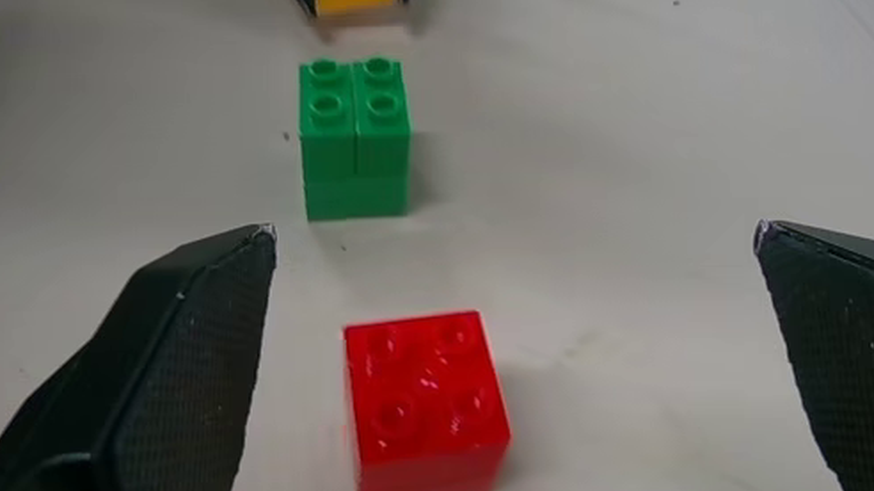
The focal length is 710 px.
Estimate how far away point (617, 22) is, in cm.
30.5
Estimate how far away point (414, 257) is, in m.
0.21
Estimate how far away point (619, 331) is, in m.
0.20
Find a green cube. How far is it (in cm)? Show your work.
Position in the image: (327, 134)
Endpoints: (328, 61), (328, 180)
Size in pixels = 180 − 61 = 119 px
Physical size ≈ 3.5 cm
Distance = focal length × physical size / size in pixels = 710 × 3.5 / 119 = 20.9 cm
